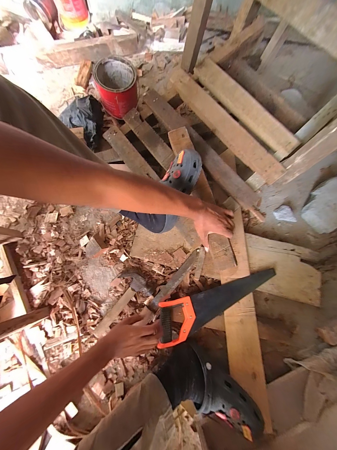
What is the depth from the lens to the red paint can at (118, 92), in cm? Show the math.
Edges: (116, 56), (116, 119)
True size parallel to the image plane: about 25.3 cm
Size in the image = 119 - 56 = 63 px
Focal length: about 160 px
Distance = focal length * true size / size in the image = 160 * 25.3 / 63 = 64.3 cm
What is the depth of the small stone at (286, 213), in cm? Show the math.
Edges: (273, 214), (294, 214)
True size parallel to the image plane: about 8.4 cm
Size in the image = 294 - 273 = 21 px
Distance = focal length * true size / size in the image = 160 * 8.4 / 21 = 64.0 cm
